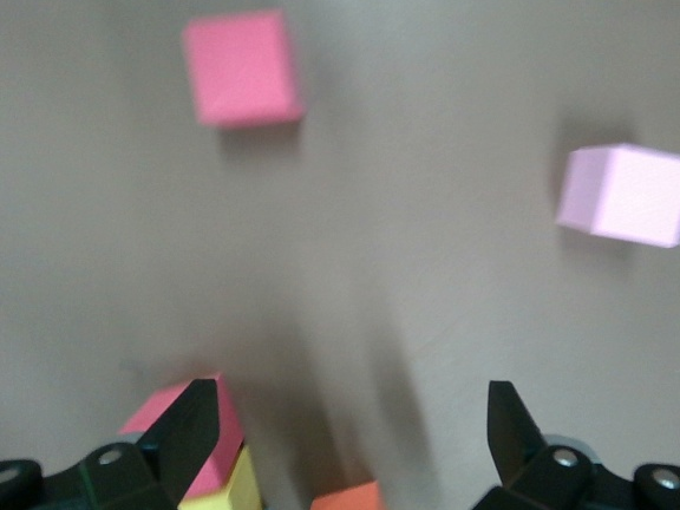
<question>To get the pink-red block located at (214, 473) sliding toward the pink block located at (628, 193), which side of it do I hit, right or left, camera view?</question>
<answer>left</answer>
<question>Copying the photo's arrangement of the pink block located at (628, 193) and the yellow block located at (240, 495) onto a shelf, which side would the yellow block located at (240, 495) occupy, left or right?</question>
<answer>left</answer>
